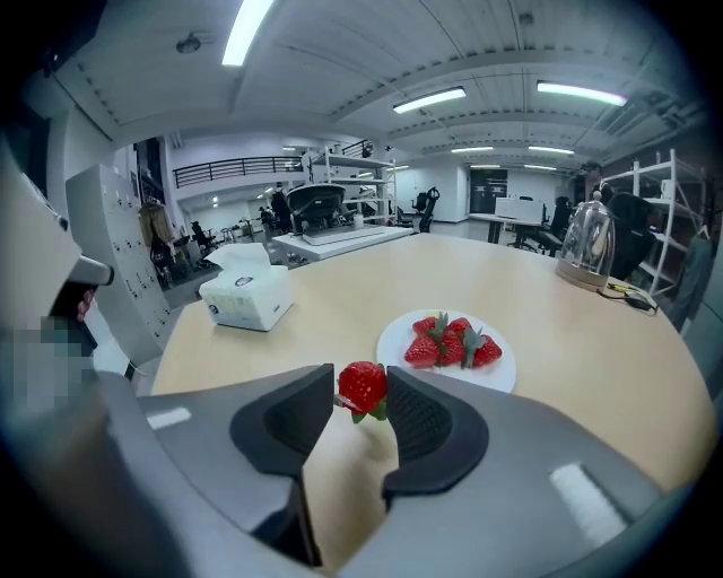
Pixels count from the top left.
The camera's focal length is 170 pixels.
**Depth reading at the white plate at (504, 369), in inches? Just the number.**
5.1

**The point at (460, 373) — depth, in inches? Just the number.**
5.6

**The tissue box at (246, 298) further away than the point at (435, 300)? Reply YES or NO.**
NO.

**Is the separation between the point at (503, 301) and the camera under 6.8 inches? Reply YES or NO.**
NO.

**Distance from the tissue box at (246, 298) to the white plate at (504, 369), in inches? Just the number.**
12.5

